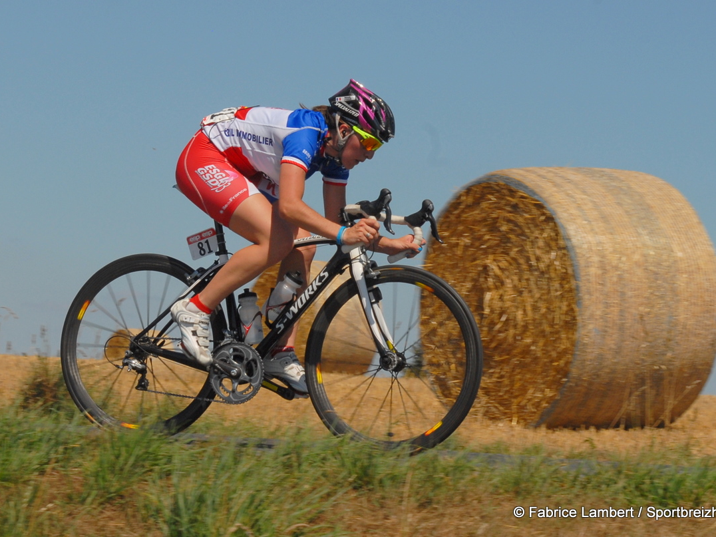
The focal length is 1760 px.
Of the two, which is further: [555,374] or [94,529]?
[555,374]

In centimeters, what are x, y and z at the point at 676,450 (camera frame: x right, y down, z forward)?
(167, 96, 924)

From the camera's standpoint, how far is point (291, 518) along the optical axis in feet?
20.6

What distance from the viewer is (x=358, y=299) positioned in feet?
29.0

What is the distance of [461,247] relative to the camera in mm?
15322

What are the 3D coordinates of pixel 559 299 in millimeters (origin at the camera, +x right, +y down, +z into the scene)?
(1504, 228, 13083)

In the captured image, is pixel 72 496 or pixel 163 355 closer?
pixel 72 496

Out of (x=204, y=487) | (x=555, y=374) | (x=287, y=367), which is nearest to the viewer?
(x=204, y=487)

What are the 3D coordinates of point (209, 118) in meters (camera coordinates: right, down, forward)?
(-0.79, -0.80, 9.38)

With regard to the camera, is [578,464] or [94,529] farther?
[578,464]

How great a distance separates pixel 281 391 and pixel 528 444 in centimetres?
226

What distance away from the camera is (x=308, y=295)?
29.4 ft

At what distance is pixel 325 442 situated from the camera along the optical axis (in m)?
7.67

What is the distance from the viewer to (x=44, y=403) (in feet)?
36.9

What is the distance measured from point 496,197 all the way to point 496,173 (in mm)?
209

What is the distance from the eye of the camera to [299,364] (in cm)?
901

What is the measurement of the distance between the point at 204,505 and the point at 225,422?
4.79m

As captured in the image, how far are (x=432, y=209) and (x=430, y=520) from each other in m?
2.18

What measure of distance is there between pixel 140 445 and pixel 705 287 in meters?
7.11

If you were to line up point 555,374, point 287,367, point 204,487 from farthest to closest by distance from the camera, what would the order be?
point 555,374 → point 287,367 → point 204,487

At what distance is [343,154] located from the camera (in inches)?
349

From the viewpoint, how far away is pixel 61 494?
684 centimetres

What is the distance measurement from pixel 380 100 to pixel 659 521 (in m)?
2.77
